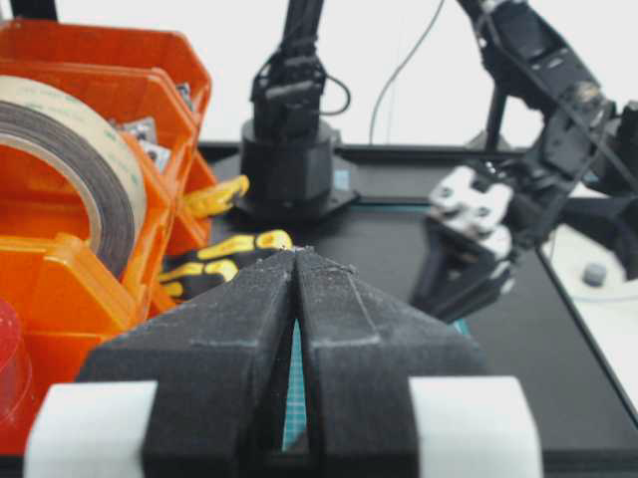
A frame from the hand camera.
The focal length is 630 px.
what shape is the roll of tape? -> it's round like a ring, with a hole through the middle.
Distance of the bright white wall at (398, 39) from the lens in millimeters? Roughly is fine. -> 1427 mm
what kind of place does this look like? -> a robotics workspace or lab
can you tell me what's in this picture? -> a gripper's dark fingers with white parts point toward a dark work surface with black robot arms, yellow and black tool handles, and orange bins holding a roll of tape.
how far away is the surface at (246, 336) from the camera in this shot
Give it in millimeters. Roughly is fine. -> 64 mm
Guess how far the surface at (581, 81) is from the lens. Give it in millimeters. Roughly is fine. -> 453 mm
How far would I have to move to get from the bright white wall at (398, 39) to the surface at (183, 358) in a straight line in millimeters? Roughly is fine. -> 1458 mm
